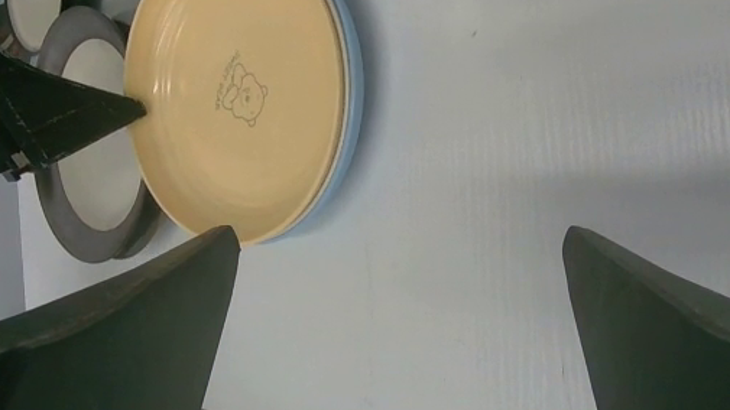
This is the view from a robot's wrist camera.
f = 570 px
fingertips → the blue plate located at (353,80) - 0.176 m.
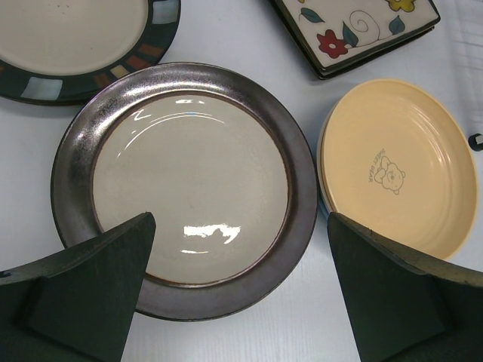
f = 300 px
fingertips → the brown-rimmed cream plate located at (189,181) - 0.131 m.
